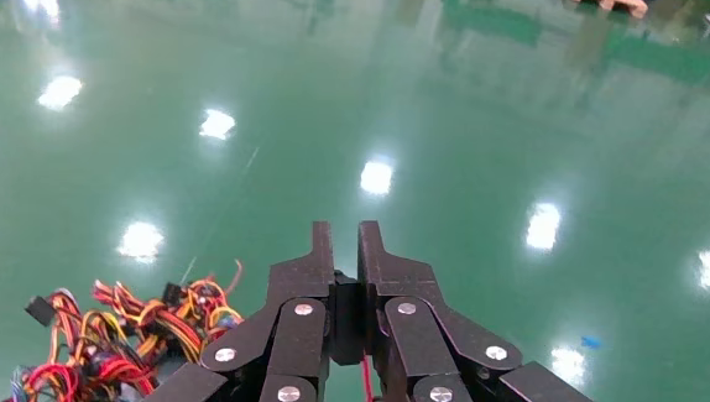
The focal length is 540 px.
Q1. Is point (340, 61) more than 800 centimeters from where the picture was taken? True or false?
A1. false

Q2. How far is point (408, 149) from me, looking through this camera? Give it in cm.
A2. It's roughly 294 centimeters from the lens.

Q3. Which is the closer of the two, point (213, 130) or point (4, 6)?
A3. Point (213, 130) sits closer.

